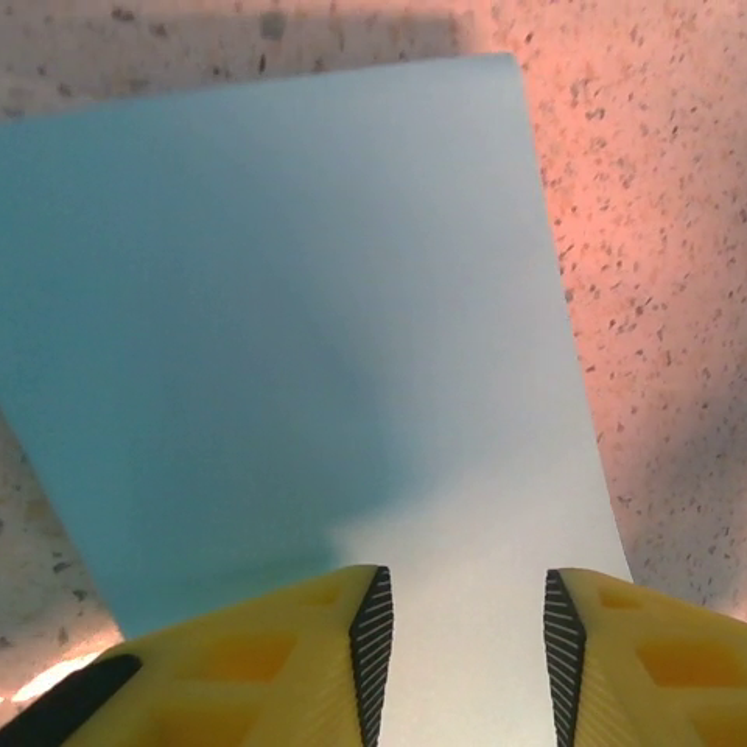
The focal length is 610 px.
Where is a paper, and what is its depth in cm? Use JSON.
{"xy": [265, 318], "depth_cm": 9.4}
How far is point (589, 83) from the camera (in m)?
0.14
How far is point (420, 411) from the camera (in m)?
0.12
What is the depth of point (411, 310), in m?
0.11
